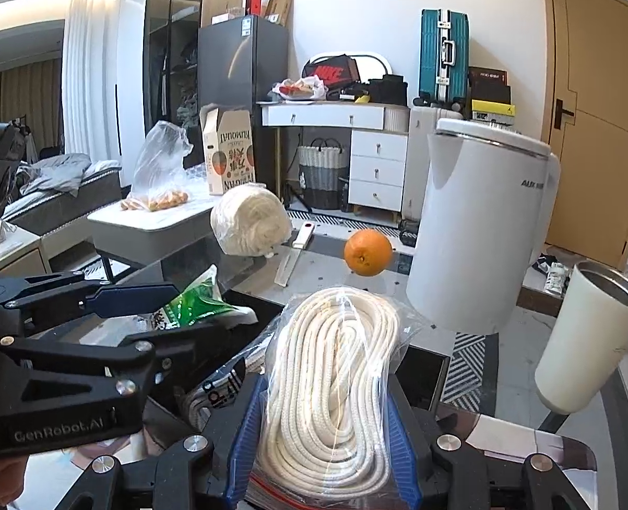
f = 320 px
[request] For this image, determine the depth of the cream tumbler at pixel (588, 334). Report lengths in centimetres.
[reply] 17.6
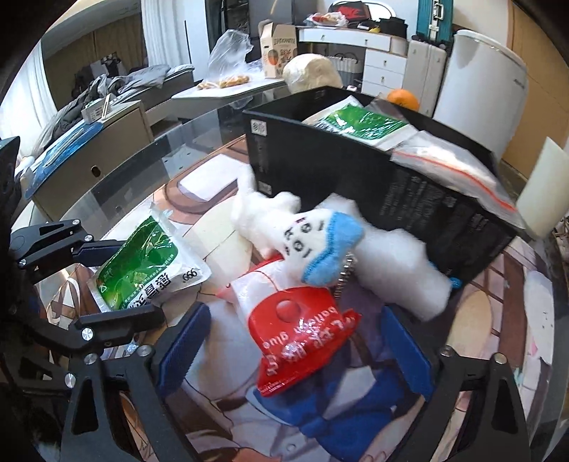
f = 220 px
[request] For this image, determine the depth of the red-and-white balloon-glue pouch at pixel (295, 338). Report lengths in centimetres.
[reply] 9.0
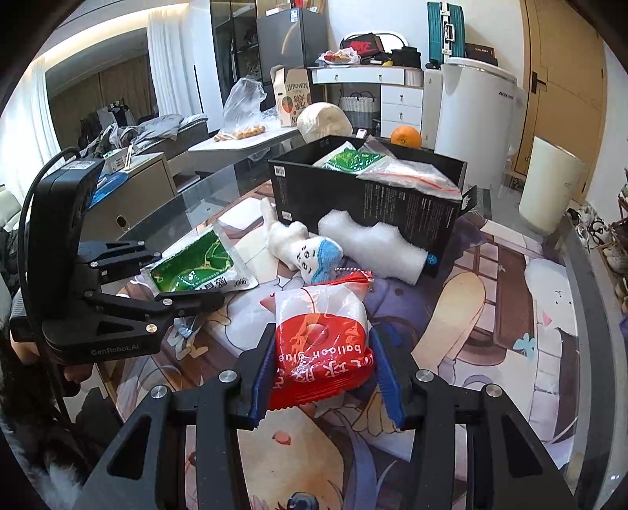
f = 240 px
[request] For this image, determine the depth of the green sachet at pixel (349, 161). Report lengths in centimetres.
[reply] 23.5
